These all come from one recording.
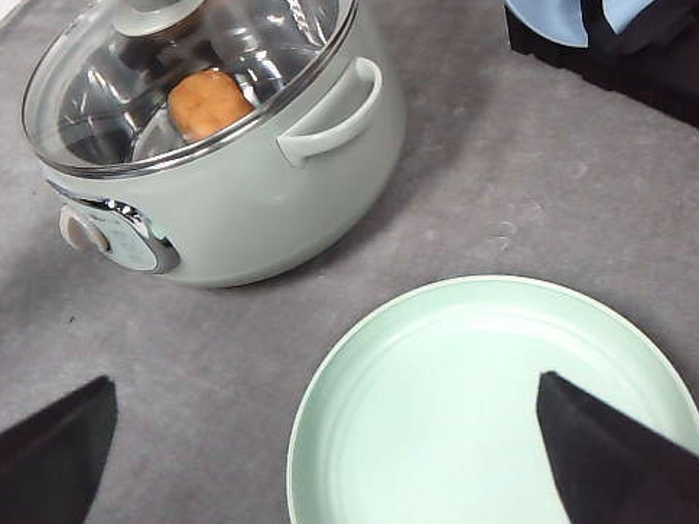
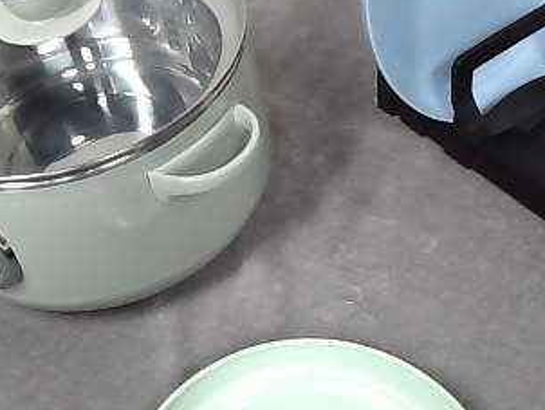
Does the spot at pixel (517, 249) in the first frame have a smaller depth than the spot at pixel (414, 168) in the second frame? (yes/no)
Yes
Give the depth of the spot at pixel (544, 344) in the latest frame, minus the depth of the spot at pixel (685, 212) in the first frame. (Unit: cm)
9.8 cm
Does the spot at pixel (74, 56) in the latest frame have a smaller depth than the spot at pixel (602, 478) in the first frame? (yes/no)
No
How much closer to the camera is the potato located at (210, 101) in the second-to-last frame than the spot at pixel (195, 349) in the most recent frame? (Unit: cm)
7.3 cm
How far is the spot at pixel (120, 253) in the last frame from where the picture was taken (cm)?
46.9 cm
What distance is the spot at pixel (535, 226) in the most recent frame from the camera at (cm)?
55.0 cm
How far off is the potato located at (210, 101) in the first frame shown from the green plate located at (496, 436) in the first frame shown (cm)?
27.6 cm
